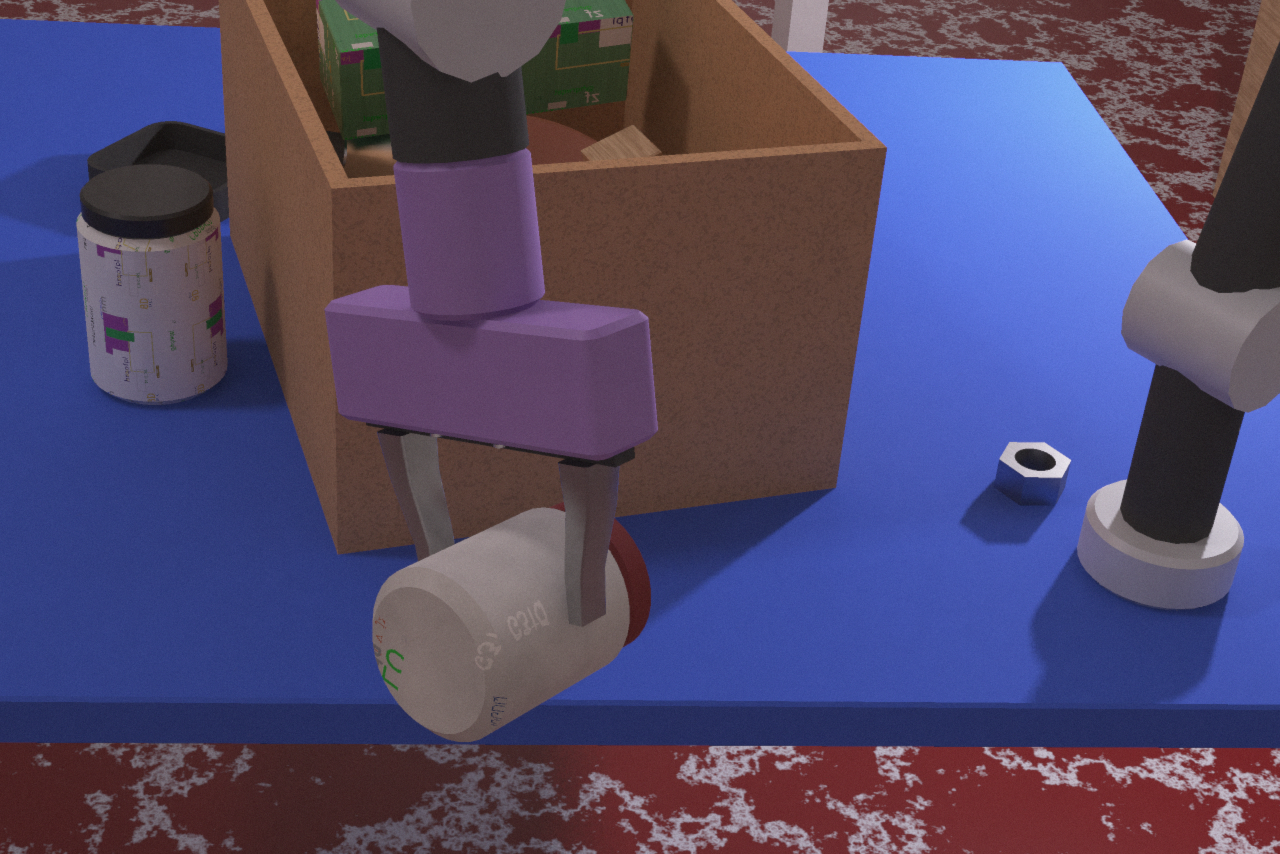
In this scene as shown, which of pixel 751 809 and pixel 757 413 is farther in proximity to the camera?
pixel 751 809

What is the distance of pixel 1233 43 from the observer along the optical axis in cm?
389.4

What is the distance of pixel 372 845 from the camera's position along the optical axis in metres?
1.783

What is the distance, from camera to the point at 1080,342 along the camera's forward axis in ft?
4.287

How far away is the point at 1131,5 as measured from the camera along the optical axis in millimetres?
4056

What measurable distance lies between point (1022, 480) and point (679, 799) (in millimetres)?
841

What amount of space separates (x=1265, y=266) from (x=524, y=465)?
1.329ft

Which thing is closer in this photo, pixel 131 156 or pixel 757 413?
pixel 757 413

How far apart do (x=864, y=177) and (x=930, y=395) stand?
0.250 m

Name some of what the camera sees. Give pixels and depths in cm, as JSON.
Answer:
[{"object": "nut", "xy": [1032, 473], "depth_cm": 111.9}]

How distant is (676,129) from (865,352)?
7.88 inches

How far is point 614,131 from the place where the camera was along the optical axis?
4.587ft

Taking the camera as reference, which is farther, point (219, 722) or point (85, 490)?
point (85, 490)

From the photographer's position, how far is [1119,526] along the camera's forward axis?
1.051 m

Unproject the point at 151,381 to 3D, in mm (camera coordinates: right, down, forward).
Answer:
(-295, -27, 1138)

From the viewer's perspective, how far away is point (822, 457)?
111.3 cm

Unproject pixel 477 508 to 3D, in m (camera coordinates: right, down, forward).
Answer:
(-0.091, 0.045, 1.050)

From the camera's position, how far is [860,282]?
3.459 ft
